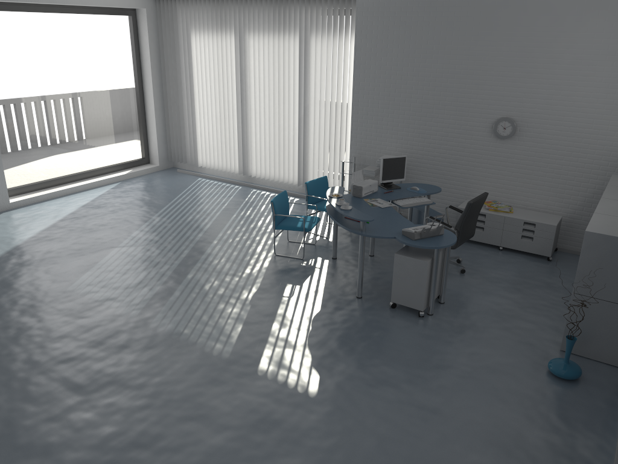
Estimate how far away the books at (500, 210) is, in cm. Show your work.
Edges: (488, 210), (513, 210)
Physical size ≈ 32.6 cm
Size in pixels = 513 − 488 = 25 px
Focal length ≈ 540 px
Distance = focal length × physical size / size in pixels = 540 × 32.6 / 25 = 704.2 cm
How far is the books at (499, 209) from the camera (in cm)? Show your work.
Edges: (486, 207), (513, 209)
Physical size ≈ 35.6 cm
Size in pixels = √((513 − 486)² + (209 − 207)²) = 27 px
Distance = focal length × physical size / size in pixels = 540 × 35.6 / 27 = 712.0 cm
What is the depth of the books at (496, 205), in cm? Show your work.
Edges: (484, 204), (512, 207)
Physical size ≈ 36.6 cm
Size in pixels = √((512 − 484)² + (207 − 204)²) = 28 px
Distance = focal length × physical size / size in pixels = 540 × 36.6 / 28 = 705.9 cm
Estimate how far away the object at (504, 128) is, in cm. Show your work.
Edges: (492, 128), (517, 128)
Physical size ≈ 31.2 cm
Size in pixels = 517 − 492 = 25 px
Distance = focal length × physical size / size in pixels = 540 × 31.2 / 25 = 673.9 cm
